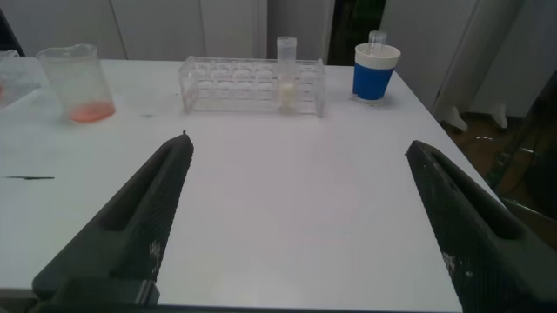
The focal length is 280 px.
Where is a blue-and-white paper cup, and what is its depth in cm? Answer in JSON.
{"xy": [374, 66], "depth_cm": 48.2}
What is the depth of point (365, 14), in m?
2.441
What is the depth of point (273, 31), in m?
1.287
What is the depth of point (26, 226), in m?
0.302
